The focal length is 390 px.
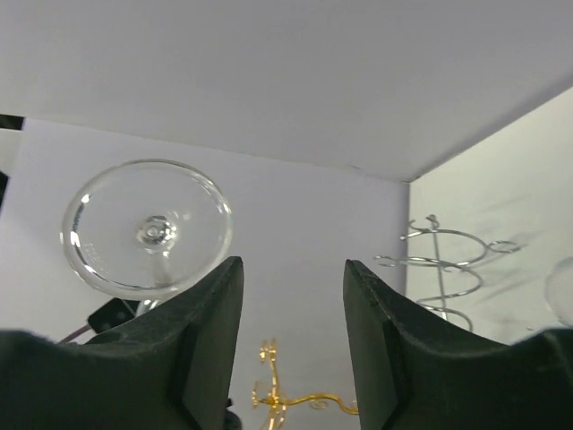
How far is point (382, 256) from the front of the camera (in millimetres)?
982

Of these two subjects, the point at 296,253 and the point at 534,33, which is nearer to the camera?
the point at 534,33

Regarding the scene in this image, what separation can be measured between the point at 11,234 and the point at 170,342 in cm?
94.7

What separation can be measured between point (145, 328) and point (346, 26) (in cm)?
53.4

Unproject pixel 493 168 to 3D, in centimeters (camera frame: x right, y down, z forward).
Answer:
(38.3, -8.5, 70.1)

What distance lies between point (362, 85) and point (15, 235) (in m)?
0.769

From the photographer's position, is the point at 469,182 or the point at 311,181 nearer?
the point at 469,182

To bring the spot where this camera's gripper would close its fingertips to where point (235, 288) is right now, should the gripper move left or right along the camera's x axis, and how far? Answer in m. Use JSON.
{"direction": "left", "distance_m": 0.019}

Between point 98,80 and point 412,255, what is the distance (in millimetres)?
777

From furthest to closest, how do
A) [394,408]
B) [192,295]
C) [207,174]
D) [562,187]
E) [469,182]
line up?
[207,174] > [469,182] > [562,187] > [192,295] > [394,408]

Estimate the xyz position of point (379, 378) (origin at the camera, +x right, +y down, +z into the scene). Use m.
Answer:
(0.021, 0.036, 0.085)

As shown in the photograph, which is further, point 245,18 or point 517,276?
point 517,276

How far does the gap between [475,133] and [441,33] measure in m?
0.305

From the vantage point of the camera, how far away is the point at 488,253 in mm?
676

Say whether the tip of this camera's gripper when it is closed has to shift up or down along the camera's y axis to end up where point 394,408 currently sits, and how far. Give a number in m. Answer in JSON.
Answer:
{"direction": "down", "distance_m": 0.018}

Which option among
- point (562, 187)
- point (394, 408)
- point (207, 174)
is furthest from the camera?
point (207, 174)

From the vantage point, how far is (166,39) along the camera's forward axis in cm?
58.5

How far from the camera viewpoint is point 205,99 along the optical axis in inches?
29.36

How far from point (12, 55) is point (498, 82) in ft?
2.611

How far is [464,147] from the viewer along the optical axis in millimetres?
802

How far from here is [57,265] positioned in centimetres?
83.7

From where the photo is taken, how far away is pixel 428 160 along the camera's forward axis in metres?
0.905

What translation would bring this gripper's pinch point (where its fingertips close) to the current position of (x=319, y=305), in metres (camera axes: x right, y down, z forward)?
(0.077, 0.196, 0.775)

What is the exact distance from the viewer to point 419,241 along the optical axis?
93.0 cm

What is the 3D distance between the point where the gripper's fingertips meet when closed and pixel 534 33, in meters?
0.526

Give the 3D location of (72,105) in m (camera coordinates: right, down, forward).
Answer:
(-0.442, -0.227, 0.811)

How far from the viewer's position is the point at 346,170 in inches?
39.88
